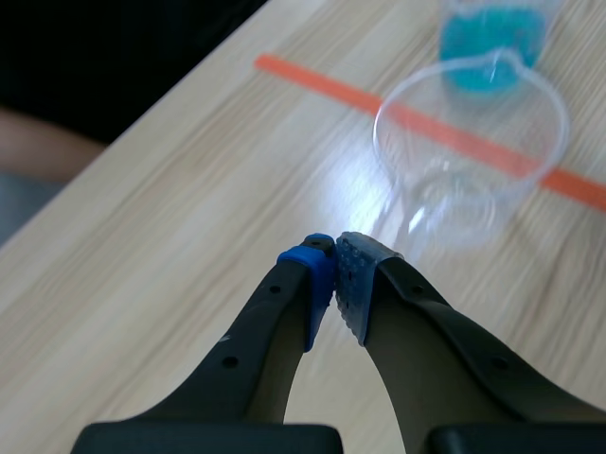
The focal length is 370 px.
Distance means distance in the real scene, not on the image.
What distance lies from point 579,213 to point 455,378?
240mm

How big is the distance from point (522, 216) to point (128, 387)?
0.299 meters

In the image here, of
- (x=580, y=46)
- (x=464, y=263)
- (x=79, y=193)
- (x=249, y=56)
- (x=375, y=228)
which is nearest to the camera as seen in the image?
(x=464, y=263)

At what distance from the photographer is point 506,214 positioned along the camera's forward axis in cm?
25.5

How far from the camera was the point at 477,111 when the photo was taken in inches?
11.87

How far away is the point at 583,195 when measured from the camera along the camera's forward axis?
24.9cm

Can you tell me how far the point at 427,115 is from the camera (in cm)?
31.2

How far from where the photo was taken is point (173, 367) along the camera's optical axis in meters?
0.260

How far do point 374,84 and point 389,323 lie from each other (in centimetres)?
30.3

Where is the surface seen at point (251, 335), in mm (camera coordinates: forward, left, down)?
(69, 10, 19)

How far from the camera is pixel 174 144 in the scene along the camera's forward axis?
369mm

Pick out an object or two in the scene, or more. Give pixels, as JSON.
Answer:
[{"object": "empty beaker", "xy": [471, 156]}]

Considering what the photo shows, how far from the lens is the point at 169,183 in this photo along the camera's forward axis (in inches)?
13.60

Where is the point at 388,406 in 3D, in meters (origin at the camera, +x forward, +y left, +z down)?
(0.218, -0.049, 0.101)

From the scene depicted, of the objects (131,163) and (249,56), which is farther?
(249,56)

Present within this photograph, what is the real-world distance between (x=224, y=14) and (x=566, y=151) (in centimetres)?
56.0

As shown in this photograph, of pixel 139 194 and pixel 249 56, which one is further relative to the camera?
pixel 249 56

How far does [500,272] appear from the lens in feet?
0.782
